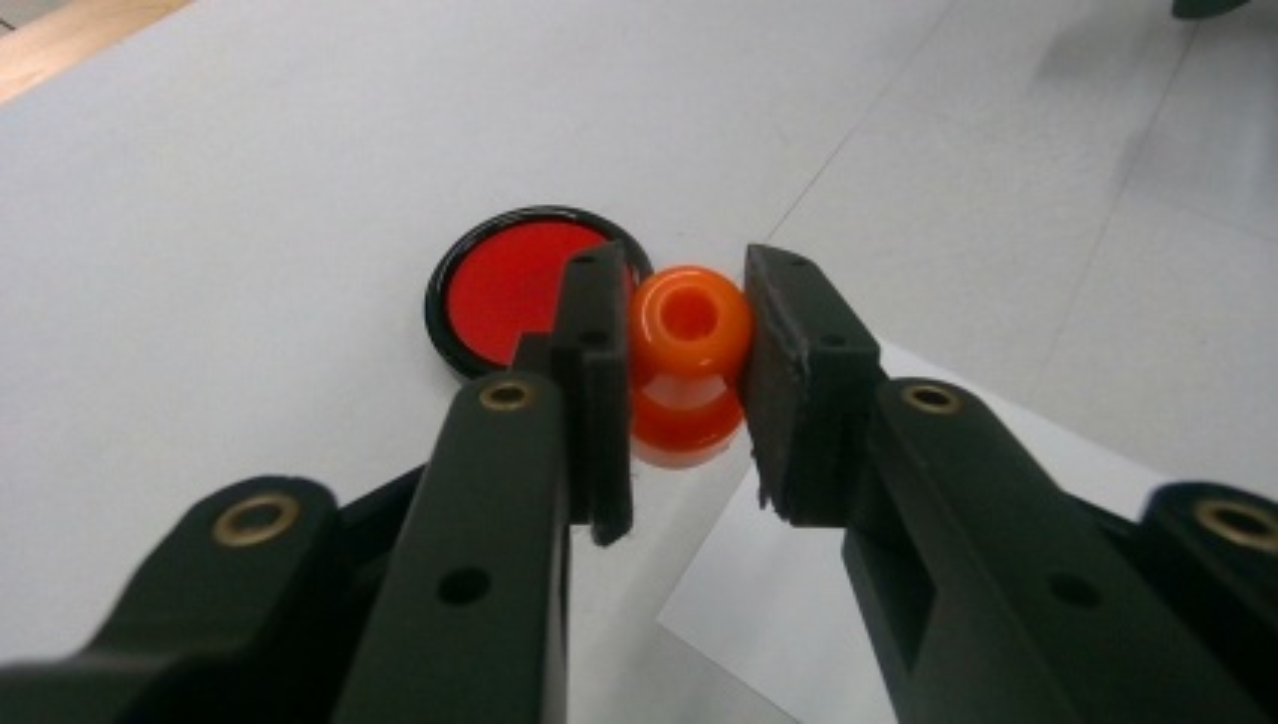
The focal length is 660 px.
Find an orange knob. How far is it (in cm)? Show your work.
Location: (688, 309)
Endpoints: (691, 266), (691, 463)
Apparent size = 463 - 266 = 197 px
True size ~ 3.3 cm
Distance = focal length * true size / apparent size = 660 * 3.3 / 197 = 11.1 cm
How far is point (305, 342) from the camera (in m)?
0.20
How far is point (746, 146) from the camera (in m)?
0.24
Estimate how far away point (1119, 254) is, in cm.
21.3
